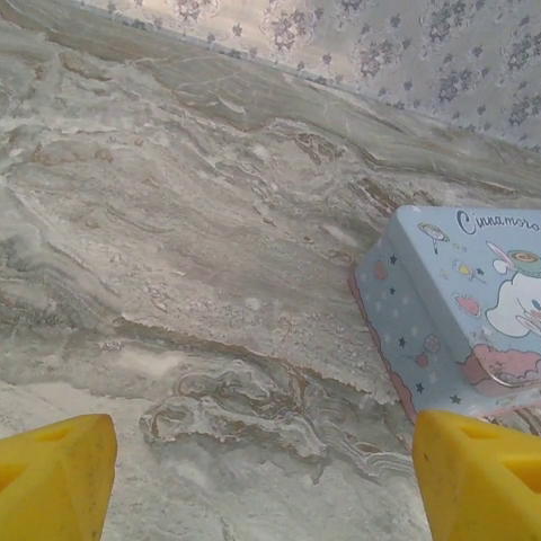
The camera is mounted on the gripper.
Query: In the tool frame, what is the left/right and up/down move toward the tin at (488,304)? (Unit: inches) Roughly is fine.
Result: right 5 in and down 2 in
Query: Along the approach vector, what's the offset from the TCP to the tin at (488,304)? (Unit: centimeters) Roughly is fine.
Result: 16 cm
